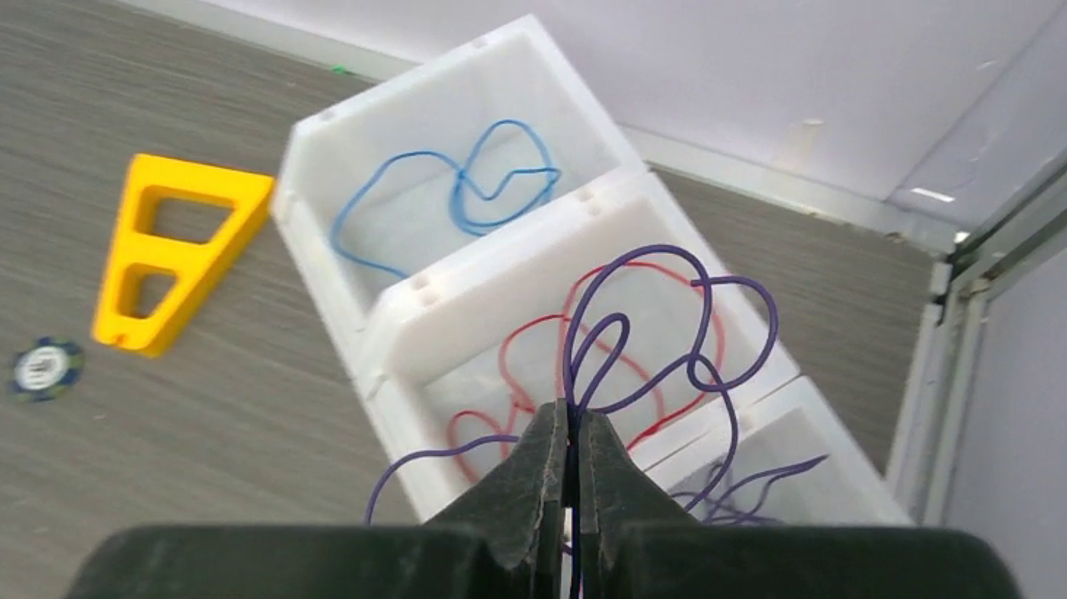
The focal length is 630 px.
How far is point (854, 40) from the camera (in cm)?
30.8
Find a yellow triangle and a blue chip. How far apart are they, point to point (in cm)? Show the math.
Yellow triangle: at (162, 178), depth ~ 39.1 cm
Blue chip: at (47, 367), depth ~ 36.7 cm
Offset across the image ~ 12.9 cm
Depth offset = 39.1 - 36.7 = 2.4 cm
Distance = sqrt(offset across the image**2 + depth offset**2) = sqrt(12.9**2 + 2.4**2) = 13.1 cm
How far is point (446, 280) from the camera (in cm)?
28.9
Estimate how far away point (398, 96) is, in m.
0.33
